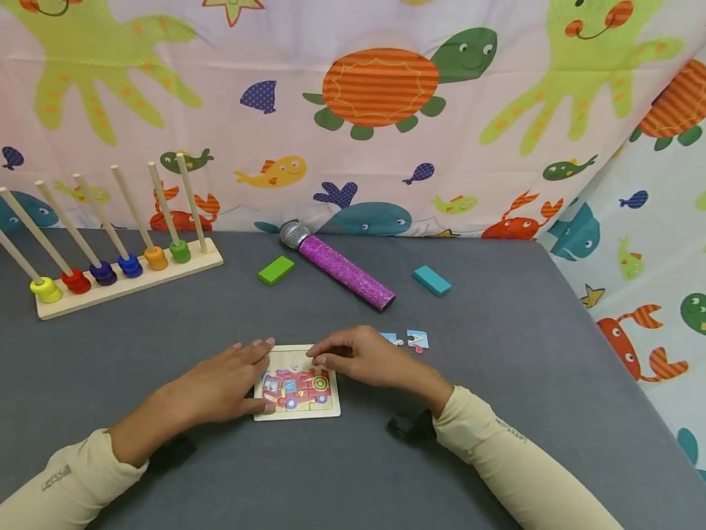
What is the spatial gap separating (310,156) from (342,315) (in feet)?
0.916

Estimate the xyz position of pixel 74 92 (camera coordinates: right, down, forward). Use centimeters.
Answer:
(-39.2, -27.0, 45.8)

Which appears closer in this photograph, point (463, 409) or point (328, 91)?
point (463, 409)

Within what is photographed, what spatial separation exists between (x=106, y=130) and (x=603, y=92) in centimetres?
69.8

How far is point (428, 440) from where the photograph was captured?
43.5 cm

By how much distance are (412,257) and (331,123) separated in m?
0.308

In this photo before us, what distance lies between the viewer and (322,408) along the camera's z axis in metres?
0.453

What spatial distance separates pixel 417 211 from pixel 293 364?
361mm

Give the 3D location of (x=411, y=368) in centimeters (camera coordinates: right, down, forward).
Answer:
(6.3, 12.7, 40.6)

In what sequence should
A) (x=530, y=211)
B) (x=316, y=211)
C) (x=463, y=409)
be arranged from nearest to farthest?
(x=463, y=409)
(x=316, y=211)
(x=530, y=211)

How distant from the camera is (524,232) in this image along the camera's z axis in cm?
75.7

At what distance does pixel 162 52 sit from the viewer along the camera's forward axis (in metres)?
0.411

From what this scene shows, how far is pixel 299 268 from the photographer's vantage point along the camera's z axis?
61.3 cm

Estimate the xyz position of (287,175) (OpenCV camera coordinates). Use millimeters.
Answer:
(-108, -162, 571)

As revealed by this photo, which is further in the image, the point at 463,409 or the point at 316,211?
the point at 316,211

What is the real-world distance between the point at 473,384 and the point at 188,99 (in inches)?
22.89

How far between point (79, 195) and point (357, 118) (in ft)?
1.597

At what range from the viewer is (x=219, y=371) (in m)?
0.391

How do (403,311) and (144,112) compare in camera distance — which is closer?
(144,112)

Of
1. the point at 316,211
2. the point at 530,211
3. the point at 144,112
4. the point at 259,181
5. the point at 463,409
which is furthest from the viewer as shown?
the point at 530,211

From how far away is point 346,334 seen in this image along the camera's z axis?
43.8 cm

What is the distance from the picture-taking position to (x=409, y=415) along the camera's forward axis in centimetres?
43.2

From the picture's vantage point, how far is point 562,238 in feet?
2.647
